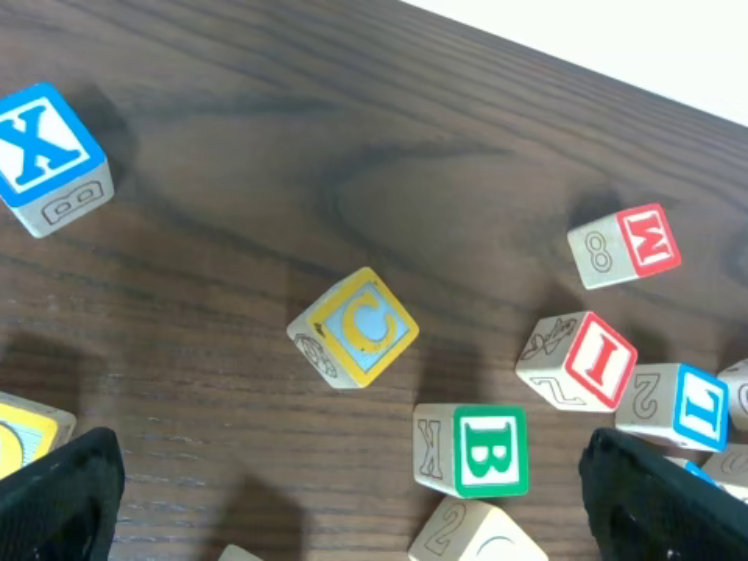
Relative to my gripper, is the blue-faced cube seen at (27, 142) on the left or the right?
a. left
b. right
a. left
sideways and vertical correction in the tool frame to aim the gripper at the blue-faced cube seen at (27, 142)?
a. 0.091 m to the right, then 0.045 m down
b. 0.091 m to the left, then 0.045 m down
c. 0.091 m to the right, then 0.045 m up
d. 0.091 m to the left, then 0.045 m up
d. 0.091 m to the left, then 0.045 m up
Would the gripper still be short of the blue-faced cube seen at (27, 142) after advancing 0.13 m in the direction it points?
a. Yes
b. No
b. No
